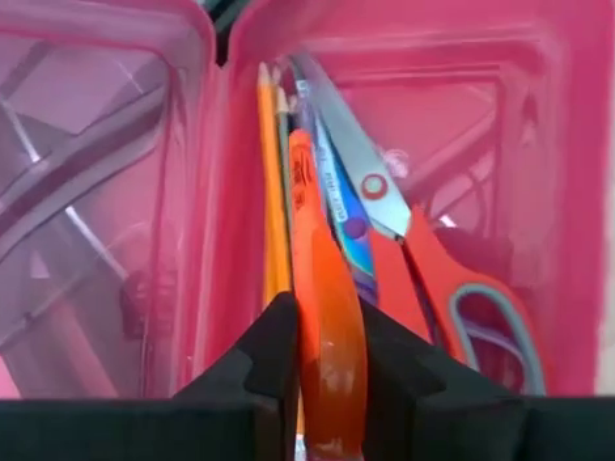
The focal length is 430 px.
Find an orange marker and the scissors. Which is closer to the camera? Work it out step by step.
Orange marker: pixel (327, 314), depth ~ 8.6 cm
Scissors: pixel (435, 267), depth ~ 16.5 cm
Depths: 8.6 < 16.5
Closer: orange marker
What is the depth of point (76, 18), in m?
0.192
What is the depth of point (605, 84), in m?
0.167
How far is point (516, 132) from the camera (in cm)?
17.7
